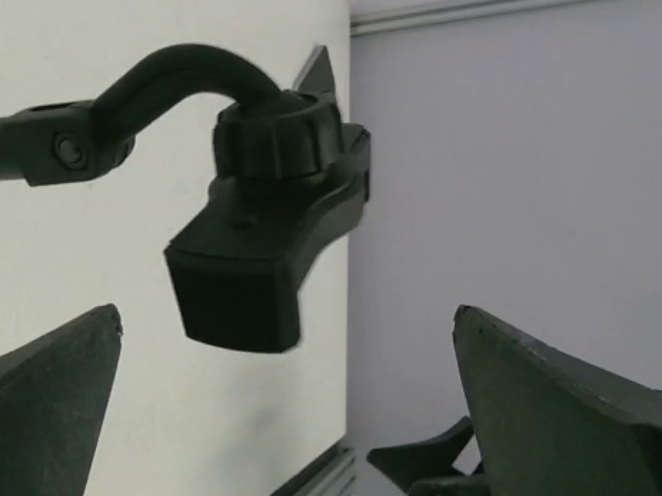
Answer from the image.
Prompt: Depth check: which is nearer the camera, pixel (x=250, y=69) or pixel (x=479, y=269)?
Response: Pixel (x=250, y=69) is nearer the lens.

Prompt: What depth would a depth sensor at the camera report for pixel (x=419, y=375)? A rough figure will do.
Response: The depth is 908 mm.

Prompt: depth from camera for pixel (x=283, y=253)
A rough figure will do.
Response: Looks like 105 mm.

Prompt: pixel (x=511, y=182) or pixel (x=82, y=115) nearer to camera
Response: The closer one is pixel (x=82, y=115).

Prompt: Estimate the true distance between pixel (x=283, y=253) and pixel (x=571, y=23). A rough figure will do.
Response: About 933 mm.

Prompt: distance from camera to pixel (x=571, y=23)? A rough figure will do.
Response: Around 885 mm.

